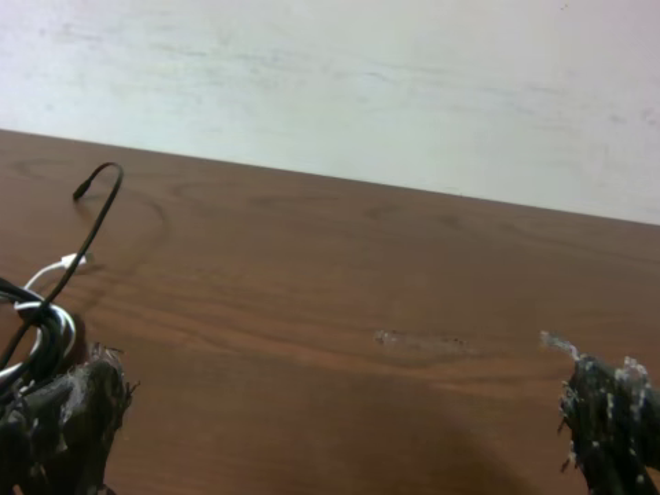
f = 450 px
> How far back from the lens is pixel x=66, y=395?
8.4 centimetres.
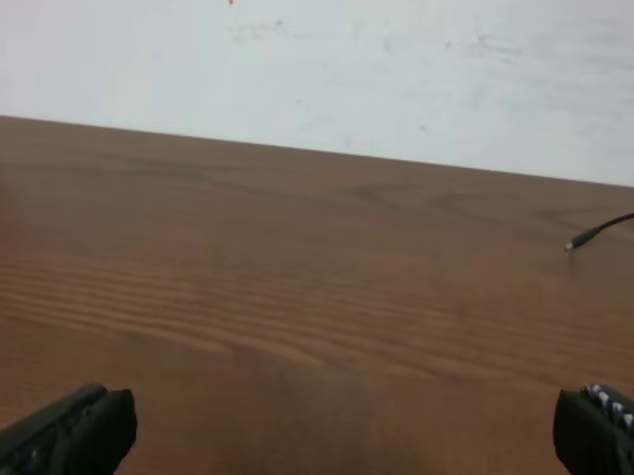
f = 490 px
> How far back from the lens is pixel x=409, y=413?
29.2 centimetres.
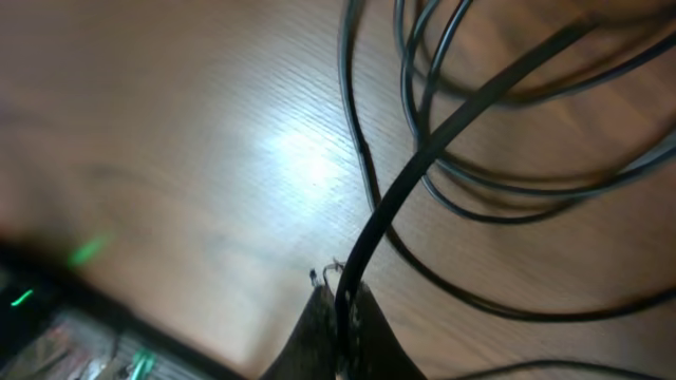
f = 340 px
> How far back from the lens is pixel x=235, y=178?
24.8 centimetres.
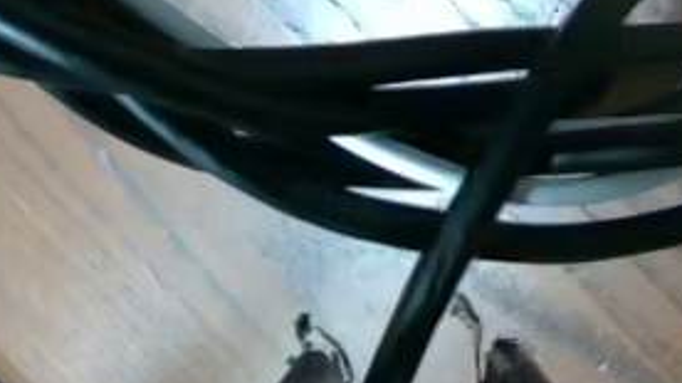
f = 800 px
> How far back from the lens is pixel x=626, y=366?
15.9 centimetres.
